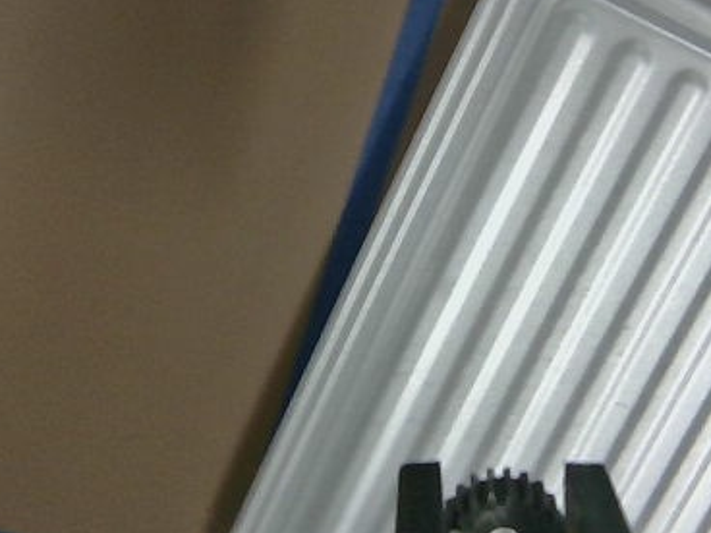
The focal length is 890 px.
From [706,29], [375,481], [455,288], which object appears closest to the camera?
[706,29]

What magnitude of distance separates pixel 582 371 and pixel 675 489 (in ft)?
0.175

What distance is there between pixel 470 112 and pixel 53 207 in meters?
0.134

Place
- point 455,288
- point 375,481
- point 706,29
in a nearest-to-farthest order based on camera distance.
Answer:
point 706,29 → point 455,288 → point 375,481

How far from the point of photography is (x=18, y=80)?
0.280 metres

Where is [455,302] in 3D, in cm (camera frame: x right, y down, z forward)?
(3.2, 1.1, 28.6)

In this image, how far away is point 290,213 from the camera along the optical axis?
0.284m

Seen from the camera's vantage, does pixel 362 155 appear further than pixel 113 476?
No

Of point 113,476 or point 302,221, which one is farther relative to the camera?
point 113,476

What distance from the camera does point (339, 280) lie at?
290 millimetres

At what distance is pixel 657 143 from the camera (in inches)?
10.49

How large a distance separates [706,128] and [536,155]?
0.174 feet

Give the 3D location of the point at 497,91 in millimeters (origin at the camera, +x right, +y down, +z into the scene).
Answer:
(43, -53, 266)

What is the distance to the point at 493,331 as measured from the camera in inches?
11.32

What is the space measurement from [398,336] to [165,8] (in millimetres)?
125

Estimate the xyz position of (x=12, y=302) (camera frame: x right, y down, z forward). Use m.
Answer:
(-0.109, 0.011, 0.300)

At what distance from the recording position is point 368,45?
0.268 m

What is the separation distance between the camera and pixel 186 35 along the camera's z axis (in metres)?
0.272

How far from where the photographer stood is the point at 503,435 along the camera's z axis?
0.297 m

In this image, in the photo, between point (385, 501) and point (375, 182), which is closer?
point (375, 182)

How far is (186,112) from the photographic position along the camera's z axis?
0.913 feet

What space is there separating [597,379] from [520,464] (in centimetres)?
3.9

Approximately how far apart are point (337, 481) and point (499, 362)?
0.068 m
